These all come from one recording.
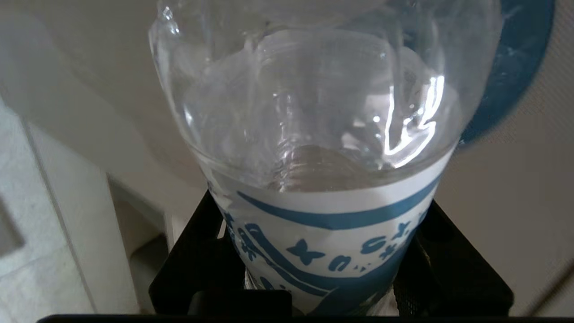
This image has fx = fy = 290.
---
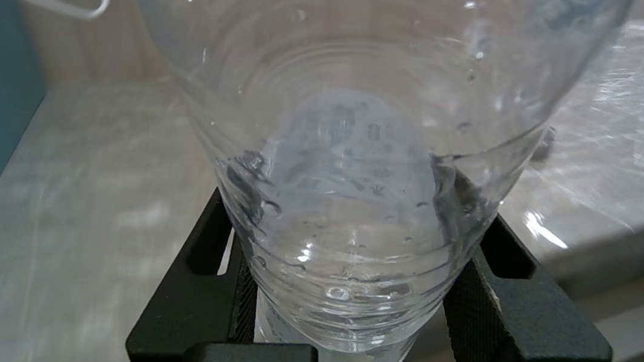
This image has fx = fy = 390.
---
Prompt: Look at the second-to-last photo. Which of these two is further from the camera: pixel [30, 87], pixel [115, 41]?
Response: pixel [30, 87]

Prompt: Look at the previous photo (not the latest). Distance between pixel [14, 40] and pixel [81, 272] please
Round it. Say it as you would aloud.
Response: sixty-one centimetres

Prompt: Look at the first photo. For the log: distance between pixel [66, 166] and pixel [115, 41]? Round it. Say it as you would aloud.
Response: fifty-one centimetres

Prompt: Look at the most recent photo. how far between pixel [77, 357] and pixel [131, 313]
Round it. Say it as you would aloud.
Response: three centimetres

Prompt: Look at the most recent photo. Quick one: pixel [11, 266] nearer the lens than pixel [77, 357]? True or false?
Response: false

